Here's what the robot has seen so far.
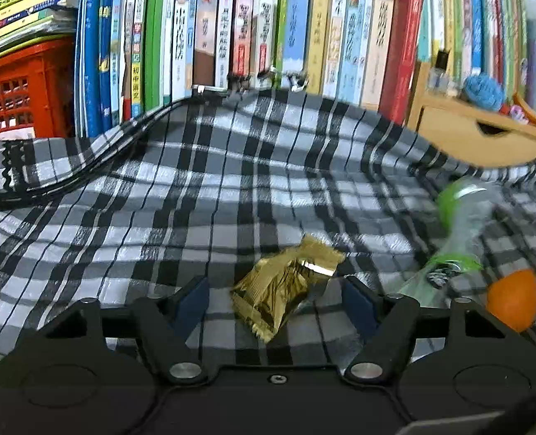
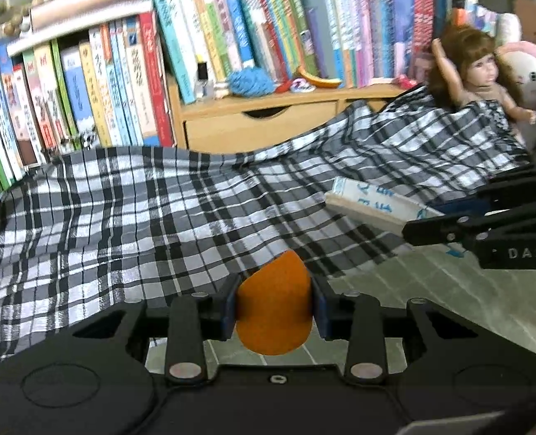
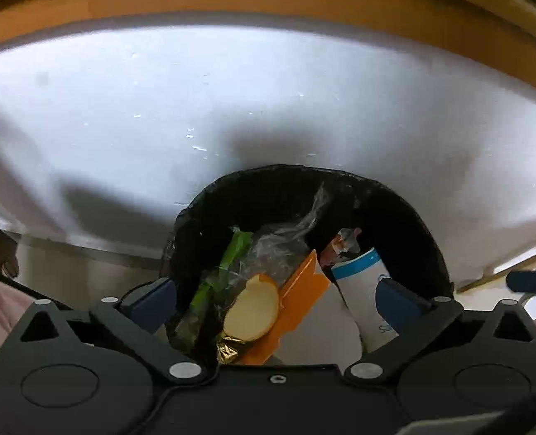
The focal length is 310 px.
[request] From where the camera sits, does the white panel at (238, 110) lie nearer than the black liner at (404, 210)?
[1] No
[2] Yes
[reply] 2
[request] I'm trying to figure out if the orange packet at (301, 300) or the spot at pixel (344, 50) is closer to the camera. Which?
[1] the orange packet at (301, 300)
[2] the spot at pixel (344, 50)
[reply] 2
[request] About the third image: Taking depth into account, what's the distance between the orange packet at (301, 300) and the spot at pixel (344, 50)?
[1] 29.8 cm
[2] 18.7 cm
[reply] 2
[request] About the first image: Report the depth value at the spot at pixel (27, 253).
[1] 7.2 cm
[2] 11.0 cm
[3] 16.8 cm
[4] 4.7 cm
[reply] 3
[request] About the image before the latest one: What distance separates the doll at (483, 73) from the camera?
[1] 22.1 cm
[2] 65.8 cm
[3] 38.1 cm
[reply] 3
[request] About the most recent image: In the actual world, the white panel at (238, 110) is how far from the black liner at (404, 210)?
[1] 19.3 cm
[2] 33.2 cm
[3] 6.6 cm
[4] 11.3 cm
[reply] 1
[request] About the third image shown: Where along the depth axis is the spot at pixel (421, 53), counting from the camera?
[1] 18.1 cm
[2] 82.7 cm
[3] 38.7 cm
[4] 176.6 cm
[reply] 1
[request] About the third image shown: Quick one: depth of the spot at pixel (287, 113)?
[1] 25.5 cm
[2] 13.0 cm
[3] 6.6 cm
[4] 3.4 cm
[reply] 1
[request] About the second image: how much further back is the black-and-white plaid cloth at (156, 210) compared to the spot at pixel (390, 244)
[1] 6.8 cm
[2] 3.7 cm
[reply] 1
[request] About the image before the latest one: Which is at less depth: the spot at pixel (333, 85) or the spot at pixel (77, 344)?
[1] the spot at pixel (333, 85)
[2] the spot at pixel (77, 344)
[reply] 2
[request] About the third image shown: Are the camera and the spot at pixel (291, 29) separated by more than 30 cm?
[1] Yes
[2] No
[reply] 2
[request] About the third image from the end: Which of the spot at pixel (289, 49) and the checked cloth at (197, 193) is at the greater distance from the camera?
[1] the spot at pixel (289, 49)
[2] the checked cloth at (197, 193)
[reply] 1
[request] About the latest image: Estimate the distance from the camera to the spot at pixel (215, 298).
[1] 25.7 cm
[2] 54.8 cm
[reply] 1
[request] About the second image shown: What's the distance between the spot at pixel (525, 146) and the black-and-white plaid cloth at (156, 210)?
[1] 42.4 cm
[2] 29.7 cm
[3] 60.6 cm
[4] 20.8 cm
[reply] 3
